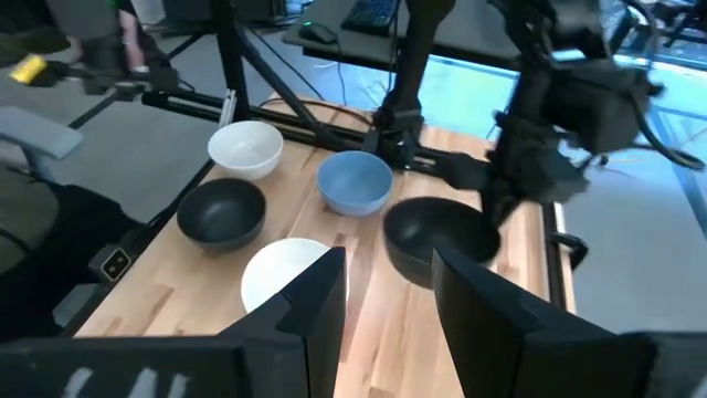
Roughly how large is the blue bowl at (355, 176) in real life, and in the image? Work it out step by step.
Actual size: about 15.1 cm
Endpoints: (317, 183), (392, 183)
Size in pixels = 392 - 317 = 75 px
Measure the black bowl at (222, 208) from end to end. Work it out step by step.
Actual size: about 14.6 cm
Endpoints: (178, 216), (264, 216)
Size in pixels = 264 - 178 = 86 px
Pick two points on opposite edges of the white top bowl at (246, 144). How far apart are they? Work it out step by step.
Actual size: about 14.9 cm
Endpoints: (208, 150), (282, 150)
Size in pixels = 282 - 208 = 74 px
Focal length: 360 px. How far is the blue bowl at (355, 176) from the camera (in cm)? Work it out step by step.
Depth = focal length * actual size / size in pixels = 360 * 15.1 / 75 = 72.5 cm
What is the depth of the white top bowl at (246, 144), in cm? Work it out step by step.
Depth = focal length * actual size / size in pixels = 360 * 14.9 / 74 = 72.5 cm
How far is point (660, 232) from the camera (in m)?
1.973
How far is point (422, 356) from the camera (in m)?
0.568
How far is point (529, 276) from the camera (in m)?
0.683
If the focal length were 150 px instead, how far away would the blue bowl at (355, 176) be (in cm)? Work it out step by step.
Depth = focal length * actual size / size in pixels = 150 * 15.1 / 75 = 30.2 cm
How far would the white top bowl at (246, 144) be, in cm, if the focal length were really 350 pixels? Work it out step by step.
Depth = focal length * actual size / size in pixels = 350 * 14.9 / 74 = 70.5 cm
